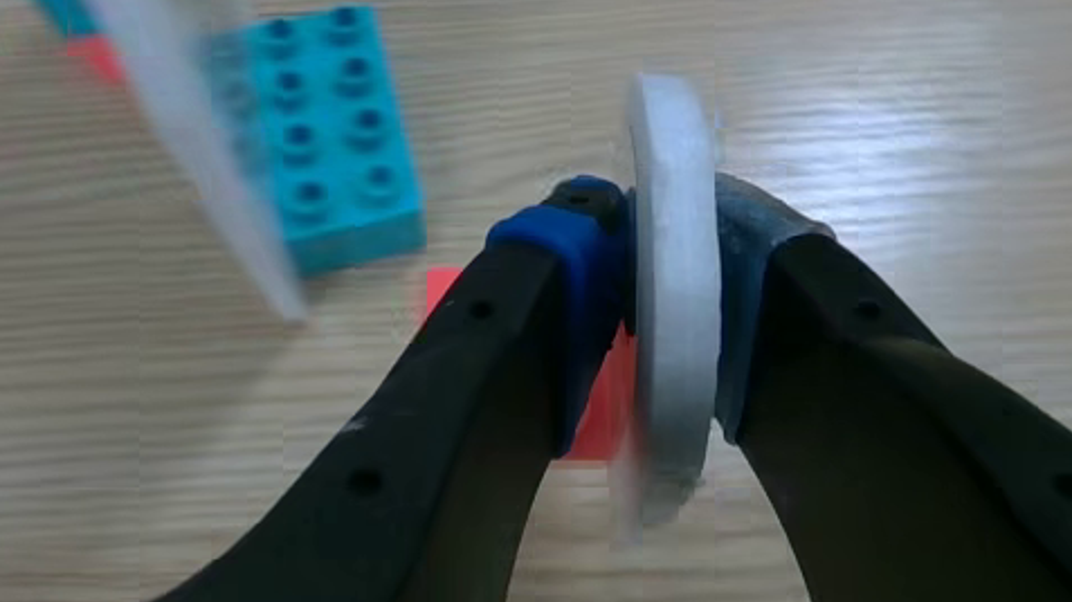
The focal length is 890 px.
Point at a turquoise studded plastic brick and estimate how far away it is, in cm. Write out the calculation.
Position in the image: (324, 140)
Edge pixels: (290, 19), (352, 263)
Size in pixels = √((352 − 290)² + (263 − 19)²) = 252 px
Real size ≈ 6.2 cm
Depth = focal length × real size ÷ size in pixels = 890 × 6.2 ÷ 252 = 21.9 cm
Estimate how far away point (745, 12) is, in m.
0.256
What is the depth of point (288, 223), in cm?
19.7
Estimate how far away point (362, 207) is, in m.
0.199
